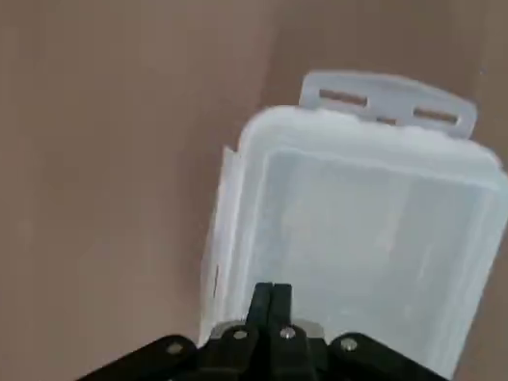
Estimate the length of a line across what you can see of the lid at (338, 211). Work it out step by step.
True size ≈ 16.5 cm
Edge pixels: (221, 190), (499, 241)
Size in pixels = √((499 - 221)² + (241 - 190)²) = 283 px
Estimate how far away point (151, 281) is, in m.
0.344
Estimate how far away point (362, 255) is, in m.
0.328
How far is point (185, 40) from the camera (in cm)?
29.0
